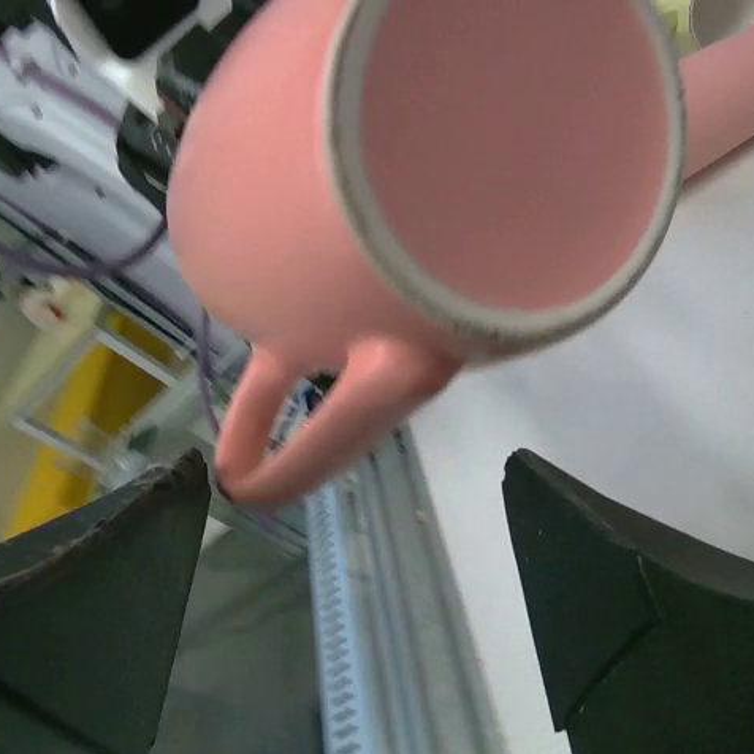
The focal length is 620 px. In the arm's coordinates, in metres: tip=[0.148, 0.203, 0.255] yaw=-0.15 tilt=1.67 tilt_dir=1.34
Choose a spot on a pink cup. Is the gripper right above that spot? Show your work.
Pink cup: pixel (420, 189)
Where the gripper would land: (708, 722)
Error right in the picture ≈ 0.059 m, ignoring height (the point only appears left of the landing spot because of the viewpoint)
Error up in the picture ≈ -0.025 m, ignoring height (the point only appears above the landing spot because of the viewpoint)
Picture right, in the arm's axes = (cos(yaw), sin(yaw)) = (cos(-0.15), sin(-0.15)) = (0.989, -0.149)
Picture up, in the arm's axes = (-sin(yaw), cos(yaw)) = (0.149, 0.989)
Move = error right * picture right + error up * picture up = 0.059 * (0.989, -0.149) + (-0.025) * (0.149, 0.989) = (0.055, -0.034) m
New position = tip + move = (0.148, 0.203) + (0.055, -0.034) = (0.203, 0.169) m
Length of the move = sqrt(0.055^2 + (-0.034)^2) = 0.065 m
Lined up (within 0.02 m)? 0.065 >= 0.02, so no
